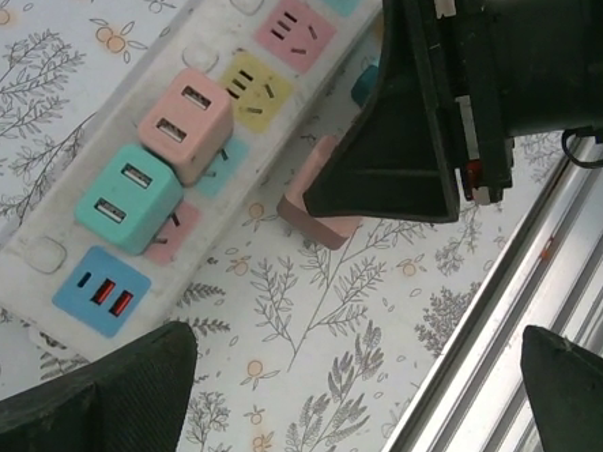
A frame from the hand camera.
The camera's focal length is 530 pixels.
Input: If the power strip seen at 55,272 were shoved to the left across the picture, would it head toward the edge or the middle? Format: JSON
Output: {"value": "the edge"}
Input: If the arm was aimed at the power strip but stopped at the pink plug seen at 185,130, on which side of its target did it miss, right or left? Format: JSON
Output: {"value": "right"}
Input: Which way, right or left, would I slide the gripper in a photo edit to move it away from the pink plug seen at 185,130? Format: JSON
Output: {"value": "right"}
